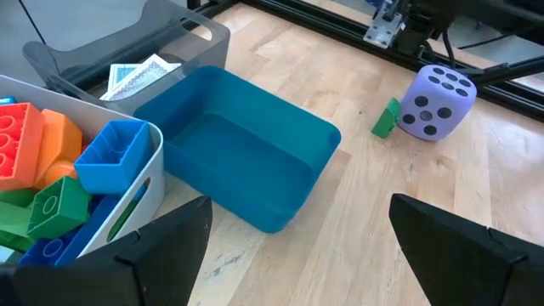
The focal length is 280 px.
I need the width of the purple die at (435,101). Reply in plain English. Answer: I'd say 8.3 cm.
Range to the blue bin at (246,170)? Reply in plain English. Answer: 32.6 cm.
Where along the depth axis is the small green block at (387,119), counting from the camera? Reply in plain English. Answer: Its depth is about 38.4 cm.
